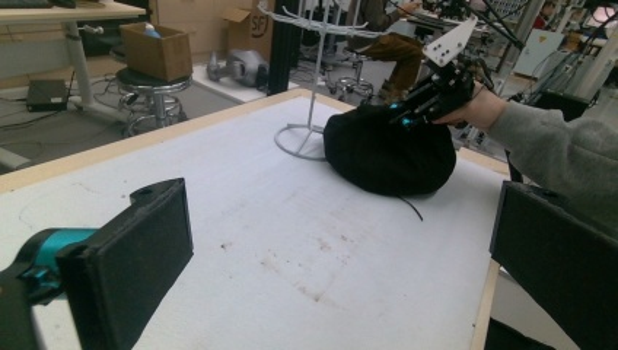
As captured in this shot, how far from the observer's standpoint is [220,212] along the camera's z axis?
40.0 centimetres

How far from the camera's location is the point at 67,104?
1964 millimetres

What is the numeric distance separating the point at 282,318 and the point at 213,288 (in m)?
0.073

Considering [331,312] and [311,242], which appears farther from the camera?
[311,242]

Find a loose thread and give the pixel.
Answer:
[411,206]

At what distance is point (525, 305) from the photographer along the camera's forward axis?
1.240 meters

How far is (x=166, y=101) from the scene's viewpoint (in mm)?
1848

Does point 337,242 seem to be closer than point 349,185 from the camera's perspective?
Yes

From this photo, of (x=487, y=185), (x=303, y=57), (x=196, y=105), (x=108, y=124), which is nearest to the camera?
(x=487, y=185)

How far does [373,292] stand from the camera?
13.03 inches

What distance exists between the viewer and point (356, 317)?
303 millimetres

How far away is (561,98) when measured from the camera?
2.519m

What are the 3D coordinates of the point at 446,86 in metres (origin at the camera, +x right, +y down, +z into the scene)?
(0.200, -0.129, 0.458)

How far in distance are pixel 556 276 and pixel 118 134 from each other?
2051 millimetres

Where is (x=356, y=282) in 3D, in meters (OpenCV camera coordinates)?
(0.050, 0.114, 0.338)

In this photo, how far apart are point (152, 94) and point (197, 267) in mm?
1247

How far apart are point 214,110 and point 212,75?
612mm

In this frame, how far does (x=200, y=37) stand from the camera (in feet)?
9.807
